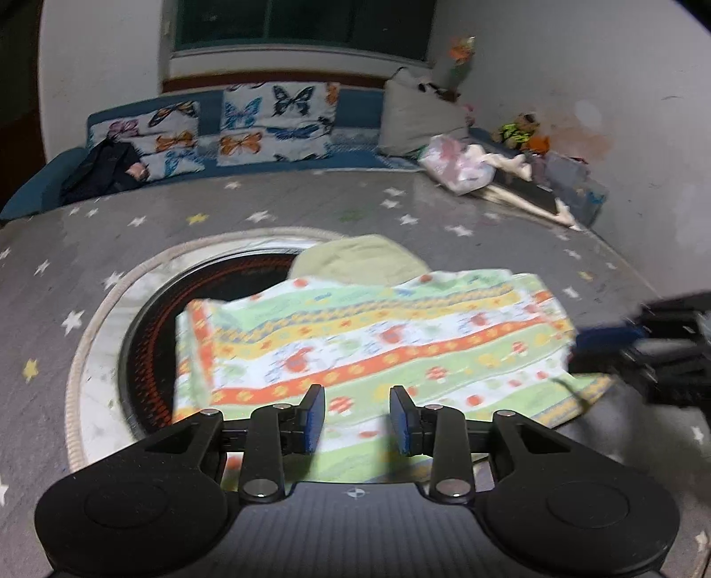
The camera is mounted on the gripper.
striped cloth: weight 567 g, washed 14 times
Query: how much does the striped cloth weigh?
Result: it weighs 567 g.
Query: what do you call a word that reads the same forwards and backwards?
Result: it's called a palindrome.
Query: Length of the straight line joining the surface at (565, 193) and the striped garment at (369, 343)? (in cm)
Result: Roughly 157.5 centimetres in a straight line.
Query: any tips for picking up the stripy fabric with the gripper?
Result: pinch a loose edge or corner gently and lift slowly so it doesn't snag or bunch up.
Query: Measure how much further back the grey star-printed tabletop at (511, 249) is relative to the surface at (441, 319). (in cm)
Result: by 13.9 centimetres
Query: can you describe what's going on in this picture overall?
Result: a black gripper is in front of a colourful striped cloth spread over a grey surface with a round dark area in it. behind it there's a blue couch with butterfly cushions, and some bags and other odds and ends sit off to the right. part of another dark mechanical device pokes in from the right edge.
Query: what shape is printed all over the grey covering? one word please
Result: stars
